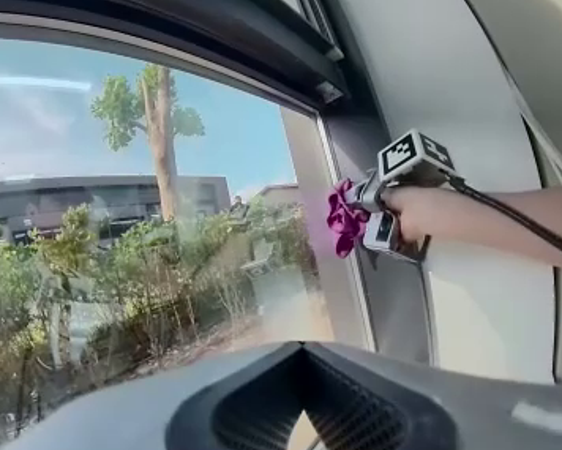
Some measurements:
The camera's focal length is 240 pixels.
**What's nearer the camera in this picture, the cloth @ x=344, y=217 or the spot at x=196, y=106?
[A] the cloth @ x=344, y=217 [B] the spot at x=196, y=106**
B

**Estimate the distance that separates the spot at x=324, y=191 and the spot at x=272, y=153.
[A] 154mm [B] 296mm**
A

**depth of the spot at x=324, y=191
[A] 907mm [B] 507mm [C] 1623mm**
B

